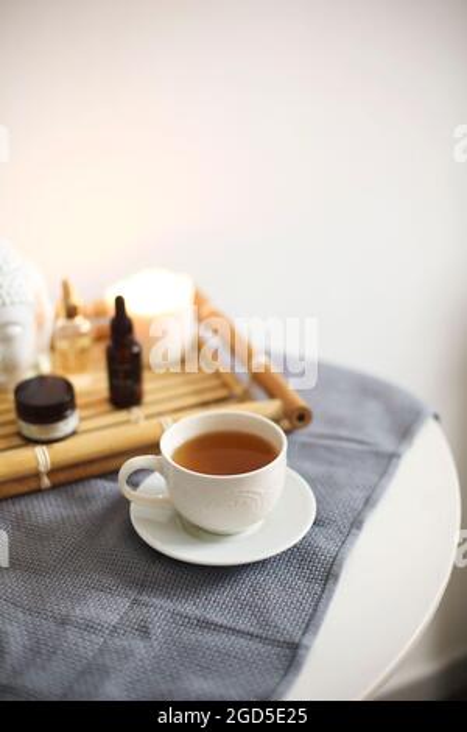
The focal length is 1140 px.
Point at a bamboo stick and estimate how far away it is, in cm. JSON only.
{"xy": [263, 376], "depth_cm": 105.8}
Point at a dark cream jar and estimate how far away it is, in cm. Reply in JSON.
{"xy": [45, 408], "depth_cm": 97.1}
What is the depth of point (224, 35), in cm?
113.6
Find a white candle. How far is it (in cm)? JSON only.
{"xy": [159, 312], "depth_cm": 110.3}
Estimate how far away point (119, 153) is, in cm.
114.4
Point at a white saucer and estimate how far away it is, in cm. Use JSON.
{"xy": [228, 545], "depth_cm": 88.1}
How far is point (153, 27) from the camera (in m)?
1.103
